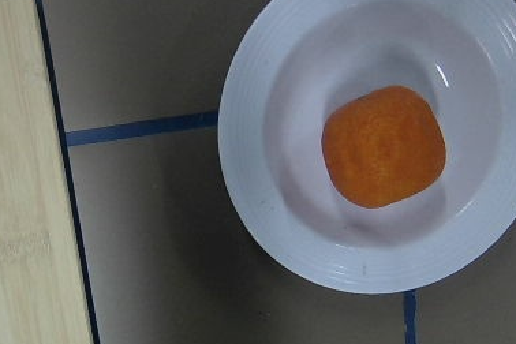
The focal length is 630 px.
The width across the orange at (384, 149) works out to 0.07 m.
